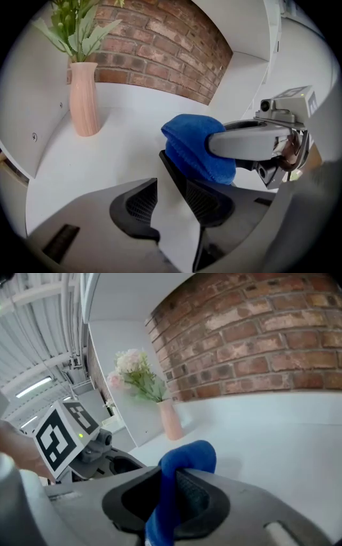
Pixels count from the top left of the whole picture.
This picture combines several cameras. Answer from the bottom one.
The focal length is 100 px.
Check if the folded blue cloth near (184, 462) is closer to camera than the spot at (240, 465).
Yes
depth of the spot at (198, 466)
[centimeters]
Roughly 10.2 centimeters
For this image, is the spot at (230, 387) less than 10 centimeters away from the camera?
No
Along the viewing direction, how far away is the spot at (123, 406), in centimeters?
Roughly 30.4 centimeters
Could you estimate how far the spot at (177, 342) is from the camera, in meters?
Roughly 0.387 meters
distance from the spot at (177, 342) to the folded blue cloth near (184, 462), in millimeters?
Roughly 460 millimeters
